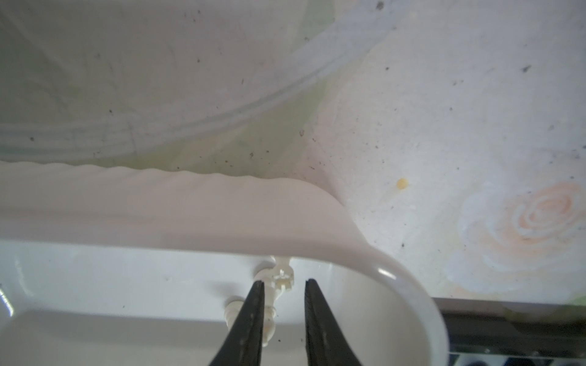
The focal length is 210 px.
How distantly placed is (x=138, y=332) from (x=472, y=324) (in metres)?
0.232

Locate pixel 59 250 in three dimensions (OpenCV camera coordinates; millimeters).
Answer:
(-138, 42, 125)

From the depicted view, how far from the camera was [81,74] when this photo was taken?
95mm

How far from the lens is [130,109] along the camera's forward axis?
100 millimetres

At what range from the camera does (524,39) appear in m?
0.089

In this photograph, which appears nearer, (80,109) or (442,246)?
(80,109)

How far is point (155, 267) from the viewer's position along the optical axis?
12.9cm

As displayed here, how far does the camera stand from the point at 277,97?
97 millimetres

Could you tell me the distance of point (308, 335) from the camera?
0.085m

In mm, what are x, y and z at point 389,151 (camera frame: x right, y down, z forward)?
(53, -12, 106)

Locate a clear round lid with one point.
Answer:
(222, 110)

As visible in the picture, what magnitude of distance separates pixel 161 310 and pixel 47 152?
0.366 ft

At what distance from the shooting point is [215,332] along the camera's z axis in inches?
5.88

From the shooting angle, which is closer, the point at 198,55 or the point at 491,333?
the point at 198,55

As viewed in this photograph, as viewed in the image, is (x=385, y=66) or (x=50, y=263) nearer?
(x=385, y=66)

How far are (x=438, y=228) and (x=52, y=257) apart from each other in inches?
9.25

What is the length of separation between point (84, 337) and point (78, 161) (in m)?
0.132

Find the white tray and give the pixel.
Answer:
[190,215]

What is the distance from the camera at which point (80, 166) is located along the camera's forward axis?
0.106 metres
